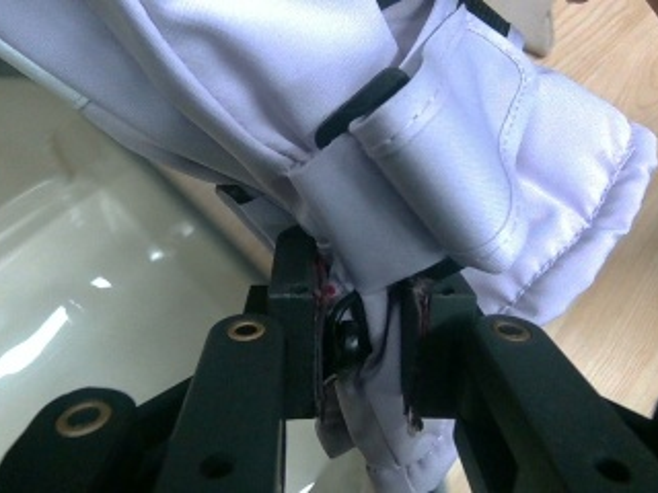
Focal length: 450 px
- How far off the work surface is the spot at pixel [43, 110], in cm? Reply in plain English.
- Relative to the work surface, the height of the spot at pixel [43, 110] is 5.3 centimeters.
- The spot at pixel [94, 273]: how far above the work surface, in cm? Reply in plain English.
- Measured up from the work surface, the spot at pixel [94, 273] is at 0.0 centimeters.
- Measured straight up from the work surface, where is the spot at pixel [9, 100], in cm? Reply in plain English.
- Measured up from the work surface, the spot at pixel [9, 100] is at 6.2 centimeters.
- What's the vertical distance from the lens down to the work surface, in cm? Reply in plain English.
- The camera is 25.0 centimeters above the work surface.
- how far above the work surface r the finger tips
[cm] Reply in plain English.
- The tool tip's height over the work surface is 14.4 centimeters.
